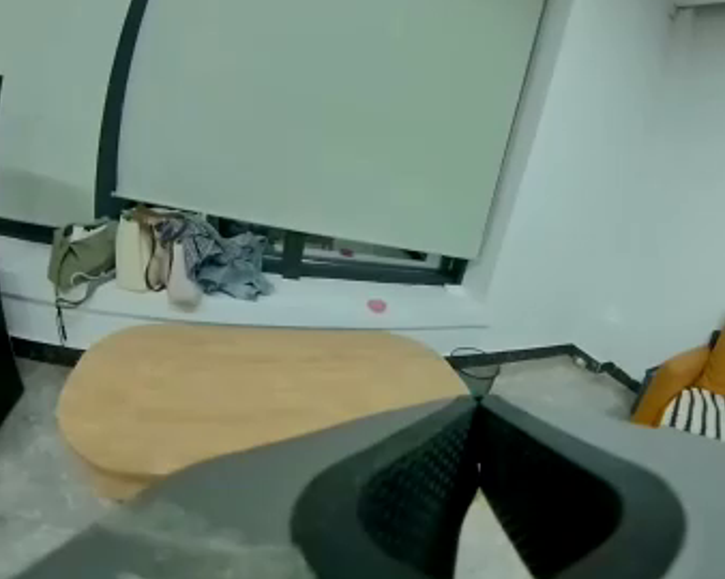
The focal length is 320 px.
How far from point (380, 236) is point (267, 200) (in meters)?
0.519

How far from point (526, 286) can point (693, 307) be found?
103.7cm

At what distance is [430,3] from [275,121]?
2.701 ft

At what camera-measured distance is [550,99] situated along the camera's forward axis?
1.142 meters

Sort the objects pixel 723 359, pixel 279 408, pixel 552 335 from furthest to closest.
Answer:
pixel 552 335 → pixel 723 359 → pixel 279 408

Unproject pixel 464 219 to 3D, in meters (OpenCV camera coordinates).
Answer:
(0.492, -0.339, 1.505)

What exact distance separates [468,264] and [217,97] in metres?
1.431

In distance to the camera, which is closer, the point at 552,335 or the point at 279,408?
the point at 279,408

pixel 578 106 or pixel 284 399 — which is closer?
pixel 284 399

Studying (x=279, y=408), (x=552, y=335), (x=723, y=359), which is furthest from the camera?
(x=552, y=335)

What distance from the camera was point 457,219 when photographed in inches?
59.01

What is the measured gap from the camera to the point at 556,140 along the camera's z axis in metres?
1.240

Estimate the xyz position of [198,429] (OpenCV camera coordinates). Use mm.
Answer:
(-339, 286, 658)

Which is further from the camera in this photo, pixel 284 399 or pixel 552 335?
pixel 552 335

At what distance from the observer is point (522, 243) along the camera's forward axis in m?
1.465

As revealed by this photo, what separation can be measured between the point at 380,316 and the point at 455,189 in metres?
0.685

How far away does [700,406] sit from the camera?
0.881 meters

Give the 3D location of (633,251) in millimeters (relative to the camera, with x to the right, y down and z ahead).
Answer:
(1690, -177, 1561)

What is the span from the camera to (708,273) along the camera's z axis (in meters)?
1.127

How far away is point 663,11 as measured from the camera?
3.056 feet

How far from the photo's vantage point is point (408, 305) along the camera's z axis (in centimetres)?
155.8

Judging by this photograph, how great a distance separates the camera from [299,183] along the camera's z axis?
133.5 cm

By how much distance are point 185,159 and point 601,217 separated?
83.85 inches
